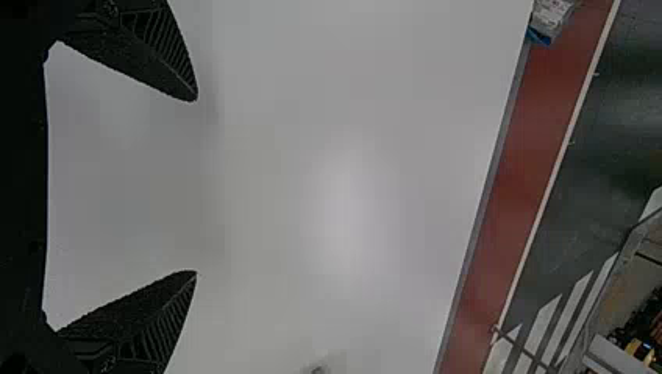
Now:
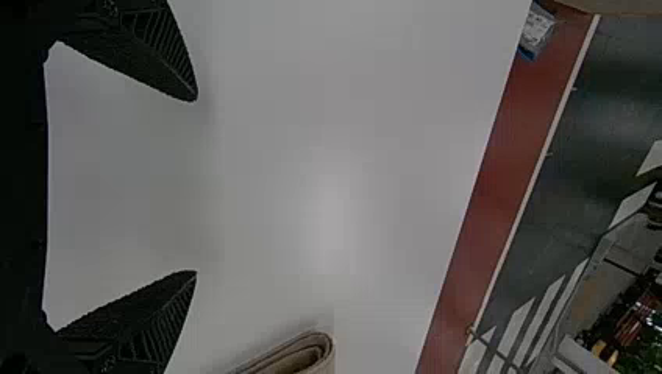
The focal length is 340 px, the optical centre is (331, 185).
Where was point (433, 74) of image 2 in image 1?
[441, 40]
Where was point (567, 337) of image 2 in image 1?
[598, 335]
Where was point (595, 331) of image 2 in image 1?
[629, 328]
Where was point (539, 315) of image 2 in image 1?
[567, 313]
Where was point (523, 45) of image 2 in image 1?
[540, 31]
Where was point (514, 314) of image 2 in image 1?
[540, 311]
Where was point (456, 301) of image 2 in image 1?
[478, 298]
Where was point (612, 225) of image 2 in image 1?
[642, 218]
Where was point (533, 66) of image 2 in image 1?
[550, 52]
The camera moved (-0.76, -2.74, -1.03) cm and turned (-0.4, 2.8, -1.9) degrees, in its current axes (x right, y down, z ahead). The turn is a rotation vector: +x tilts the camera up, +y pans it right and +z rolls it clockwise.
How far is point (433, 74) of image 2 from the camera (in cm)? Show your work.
Same point in image 1: (441, 40)
Lens distortion: small
Corrected for the turn = (441, 40) rotated by (0.4, -2.8, 1.9) degrees = (428, 43)
Parallax in y = 43 - 74 = -31 px
Pixels from centre = 43 - 185 = -142 px
Depth = (focal length · move down - pixels from centre · move ahead) / parallax = (340 · (-2.74) - (-142) · (-1.03)) / (-31) = (-931.6 - 146.26) / (-31) = -1077.86 / (-31) = 34.8 cm
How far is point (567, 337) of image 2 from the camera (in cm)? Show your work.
Same point in image 1: (598, 335)
Lens distortion: small
Corrected for the turn = (598, 335) rotated by (0.4, -2.8, 1.9) degrees = (567, 335)
Parallax in y = 335 - 337 = -2 px, too small to triangulate
Depth by eye ≈ 620.1 cm
